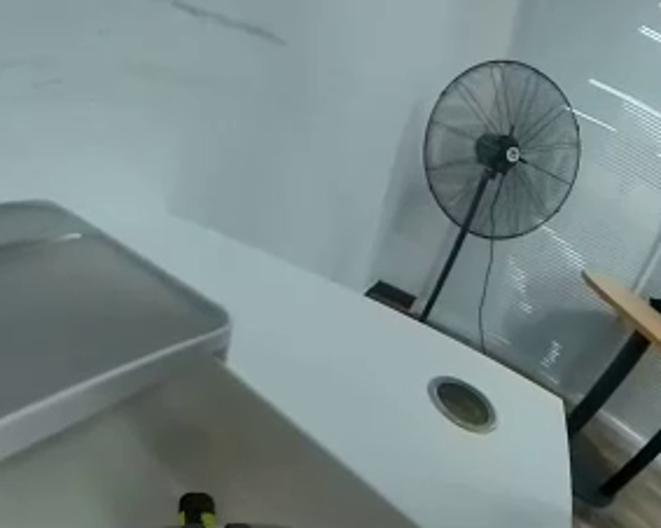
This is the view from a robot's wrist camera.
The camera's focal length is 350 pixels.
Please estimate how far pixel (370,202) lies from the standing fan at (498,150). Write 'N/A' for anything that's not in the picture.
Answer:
64 centimeters
